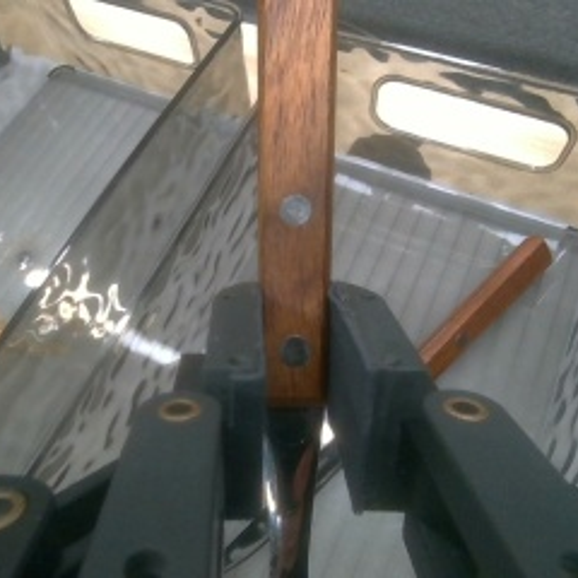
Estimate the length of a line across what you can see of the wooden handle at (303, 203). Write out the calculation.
True size: about 1.2 cm
Opposite edges: (258, 203), (331, 203)
Size in pixels = 331 - 258 = 73 px
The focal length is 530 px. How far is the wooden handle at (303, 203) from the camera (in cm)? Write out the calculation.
Depth = focal length * true size / size in pixels = 530 * 1.2 / 73 = 8.7 cm
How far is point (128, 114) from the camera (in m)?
0.32
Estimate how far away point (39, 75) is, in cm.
33.6
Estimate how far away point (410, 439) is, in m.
0.07
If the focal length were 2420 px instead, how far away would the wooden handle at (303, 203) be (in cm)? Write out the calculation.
Depth = focal length * true size / size in pixels = 2420 * 1.2 / 73 = 39.8 cm
